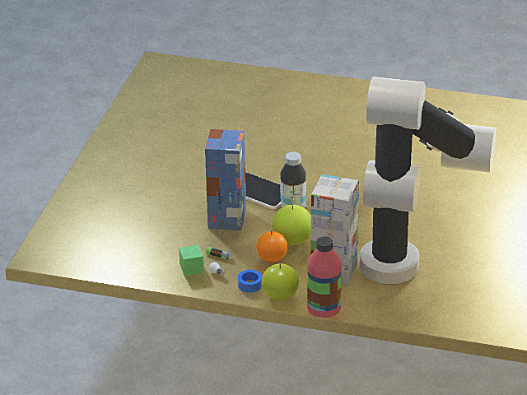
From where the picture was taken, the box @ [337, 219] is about 349 centimeters away.
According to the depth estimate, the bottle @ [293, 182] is 370 centimeters from the camera.
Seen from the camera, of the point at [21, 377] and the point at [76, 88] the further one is the point at [76, 88].
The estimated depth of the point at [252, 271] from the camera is 358 centimeters.
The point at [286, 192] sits 372 centimeters from the camera.
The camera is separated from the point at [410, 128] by 343 centimeters.
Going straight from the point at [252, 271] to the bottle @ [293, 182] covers 23 centimeters.
